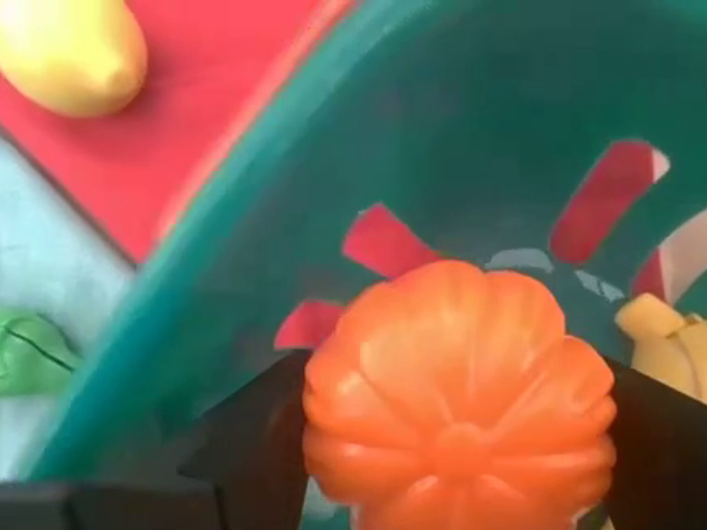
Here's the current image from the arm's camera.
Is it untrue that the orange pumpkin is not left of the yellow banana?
yes
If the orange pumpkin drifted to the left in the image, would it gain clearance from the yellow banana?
yes
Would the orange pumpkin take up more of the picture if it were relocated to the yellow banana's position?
no
